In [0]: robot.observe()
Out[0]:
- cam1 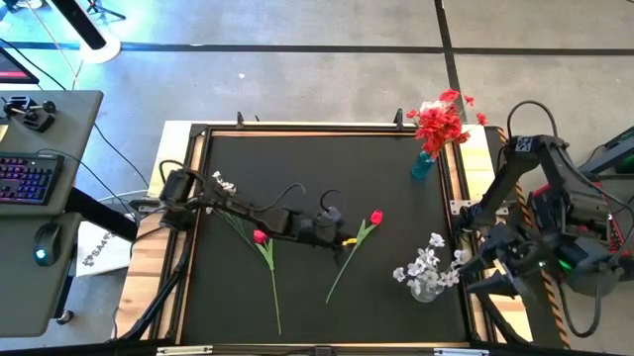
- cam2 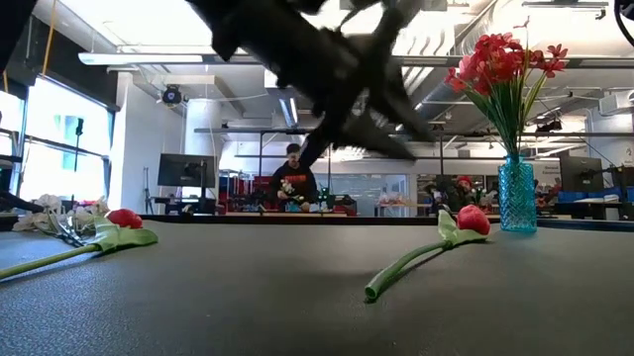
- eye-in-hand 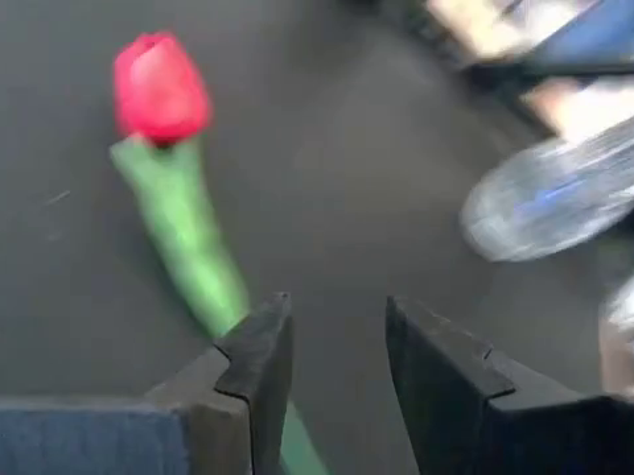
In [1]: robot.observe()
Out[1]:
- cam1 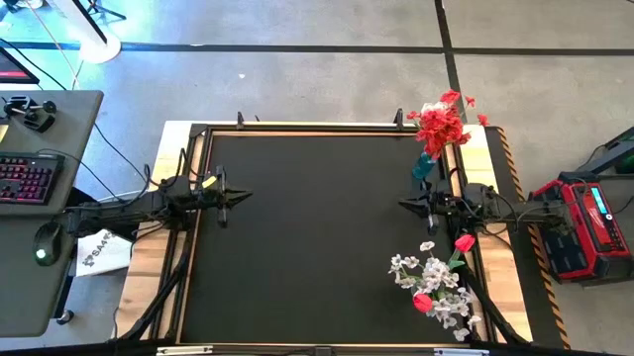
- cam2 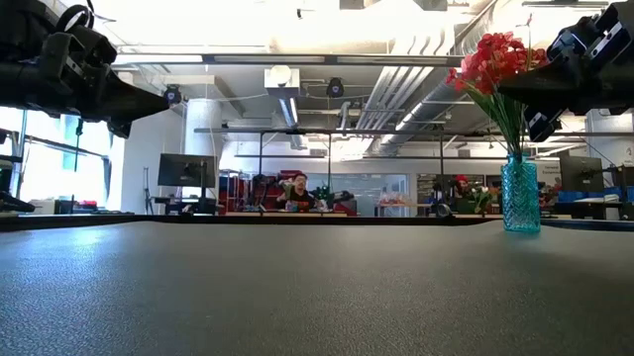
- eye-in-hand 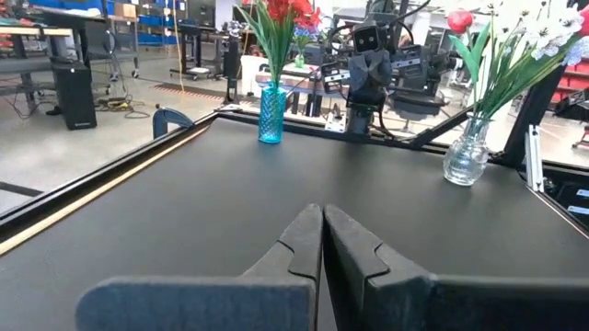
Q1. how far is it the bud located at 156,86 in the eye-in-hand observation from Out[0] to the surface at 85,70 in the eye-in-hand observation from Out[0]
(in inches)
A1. 1.8 inches

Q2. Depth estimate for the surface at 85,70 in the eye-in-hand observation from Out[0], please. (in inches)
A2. 8.1 inches

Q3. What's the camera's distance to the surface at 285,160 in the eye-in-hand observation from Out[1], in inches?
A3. 22.9 inches

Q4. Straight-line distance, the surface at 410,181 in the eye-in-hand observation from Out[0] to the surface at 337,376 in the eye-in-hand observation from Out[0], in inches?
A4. 6.0 inches

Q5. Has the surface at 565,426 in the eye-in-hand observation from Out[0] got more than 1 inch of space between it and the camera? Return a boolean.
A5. true

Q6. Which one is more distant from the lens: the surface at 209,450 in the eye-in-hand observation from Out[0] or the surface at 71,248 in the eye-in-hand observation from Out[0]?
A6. the surface at 71,248 in the eye-in-hand observation from Out[0]

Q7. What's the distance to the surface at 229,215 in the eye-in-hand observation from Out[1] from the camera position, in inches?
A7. 15.5 inches

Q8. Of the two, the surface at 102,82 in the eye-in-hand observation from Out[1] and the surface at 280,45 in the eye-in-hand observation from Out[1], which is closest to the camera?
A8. the surface at 280,45 in the eye-in-hand observation from Out[1]

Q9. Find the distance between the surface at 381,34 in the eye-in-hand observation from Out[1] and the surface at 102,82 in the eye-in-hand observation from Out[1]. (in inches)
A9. 192.1 inches

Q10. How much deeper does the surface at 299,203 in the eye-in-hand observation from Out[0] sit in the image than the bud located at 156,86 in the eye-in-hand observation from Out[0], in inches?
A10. 1.9 inches

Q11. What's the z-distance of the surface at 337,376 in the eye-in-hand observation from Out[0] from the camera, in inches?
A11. 8.1 inches

